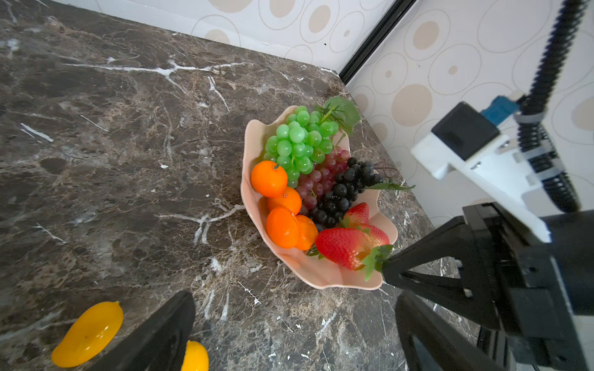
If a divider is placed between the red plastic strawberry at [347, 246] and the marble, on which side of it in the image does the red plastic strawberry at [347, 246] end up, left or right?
right
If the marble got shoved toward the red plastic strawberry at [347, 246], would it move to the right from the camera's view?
yes
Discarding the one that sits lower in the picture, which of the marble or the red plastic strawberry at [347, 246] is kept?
the marble
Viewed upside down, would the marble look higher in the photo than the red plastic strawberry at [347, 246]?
no
